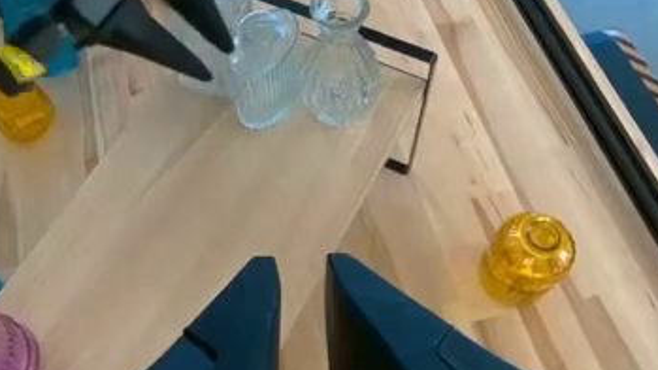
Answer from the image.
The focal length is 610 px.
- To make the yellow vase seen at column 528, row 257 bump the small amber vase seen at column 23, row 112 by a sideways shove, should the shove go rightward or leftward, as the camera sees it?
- Leftward.
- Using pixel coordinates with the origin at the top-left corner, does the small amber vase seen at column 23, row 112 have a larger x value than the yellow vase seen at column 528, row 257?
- No.
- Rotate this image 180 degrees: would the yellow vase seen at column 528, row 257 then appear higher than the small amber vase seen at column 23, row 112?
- Yes.
